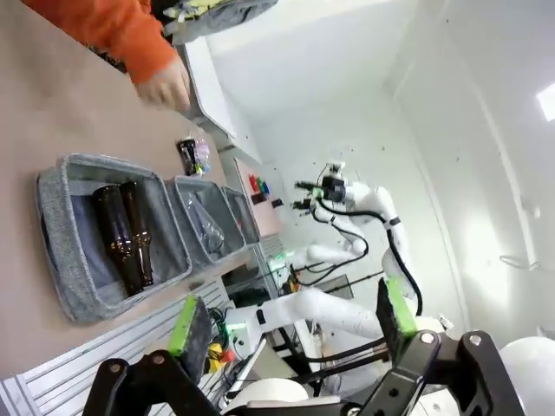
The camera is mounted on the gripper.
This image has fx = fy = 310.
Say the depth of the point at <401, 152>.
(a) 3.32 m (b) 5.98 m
(a)
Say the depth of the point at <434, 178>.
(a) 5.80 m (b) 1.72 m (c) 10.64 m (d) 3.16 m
(d)
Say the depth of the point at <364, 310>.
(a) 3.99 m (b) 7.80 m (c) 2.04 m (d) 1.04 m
(d)
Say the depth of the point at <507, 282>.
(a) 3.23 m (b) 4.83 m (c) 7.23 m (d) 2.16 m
(d)
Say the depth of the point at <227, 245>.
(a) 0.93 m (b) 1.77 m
(a)
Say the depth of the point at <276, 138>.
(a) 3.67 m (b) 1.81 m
(a)
